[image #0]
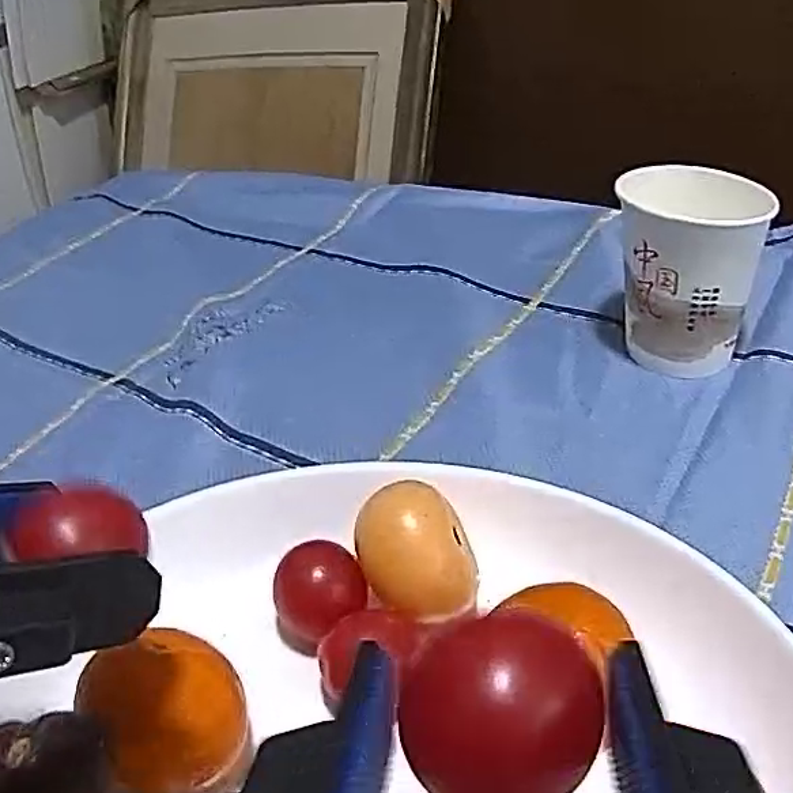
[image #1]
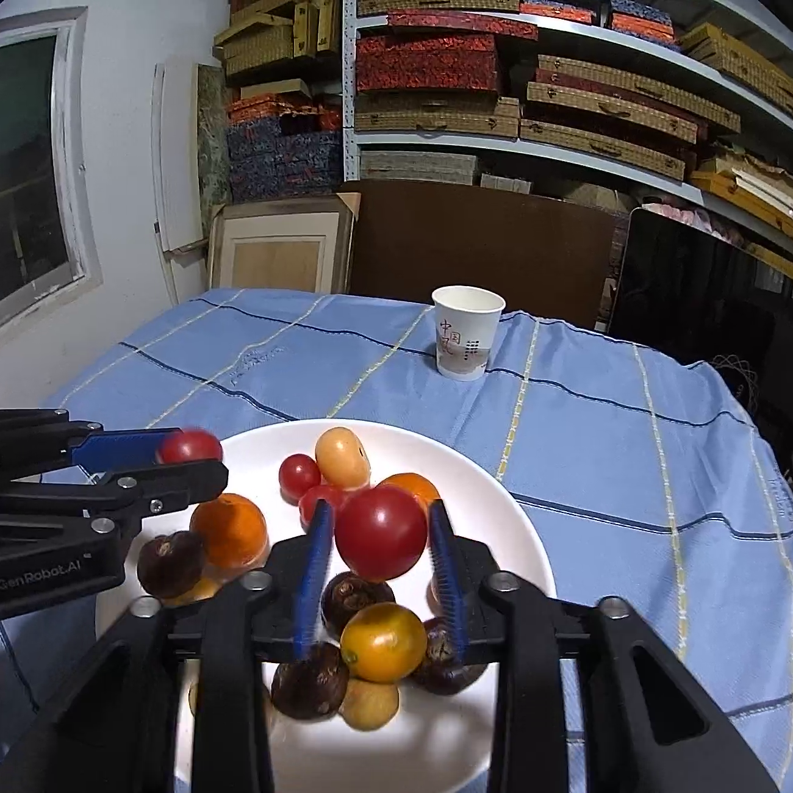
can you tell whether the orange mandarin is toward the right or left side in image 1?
left
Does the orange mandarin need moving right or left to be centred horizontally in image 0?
right
